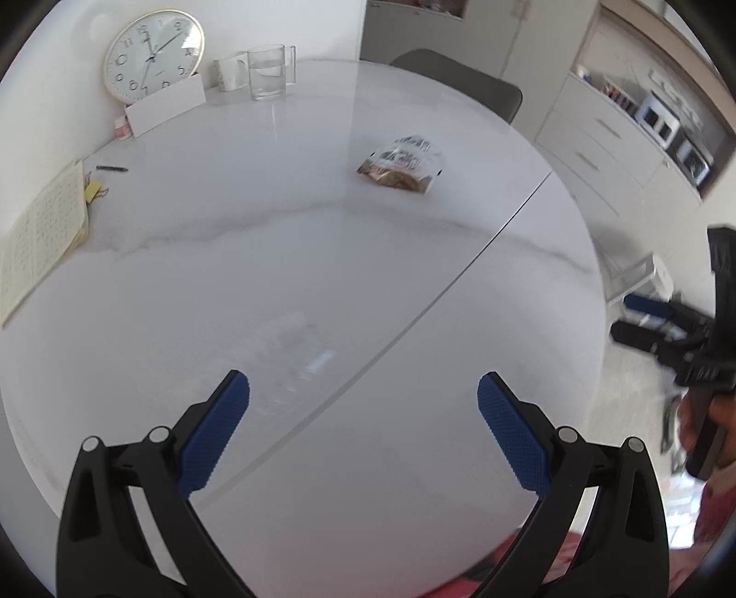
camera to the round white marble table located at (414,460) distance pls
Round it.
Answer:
19 cm
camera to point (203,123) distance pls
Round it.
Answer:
39 cm
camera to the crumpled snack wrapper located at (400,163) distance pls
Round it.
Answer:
33 cm
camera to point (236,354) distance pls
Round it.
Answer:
22 cm
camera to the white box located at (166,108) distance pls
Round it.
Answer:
39 cm
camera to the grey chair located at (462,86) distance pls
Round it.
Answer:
61 cm
